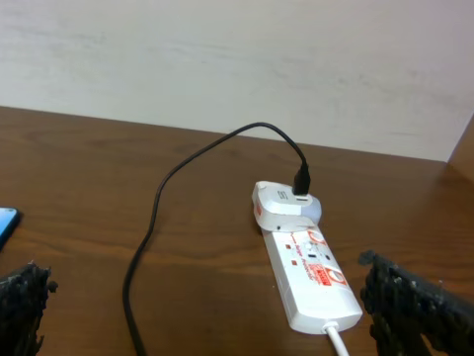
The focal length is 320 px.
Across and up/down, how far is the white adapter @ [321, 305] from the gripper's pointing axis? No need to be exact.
You'd move 10 centimetres to the right and 13 centimetres down.
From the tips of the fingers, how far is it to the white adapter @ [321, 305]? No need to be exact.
Something like 21 centimetres.
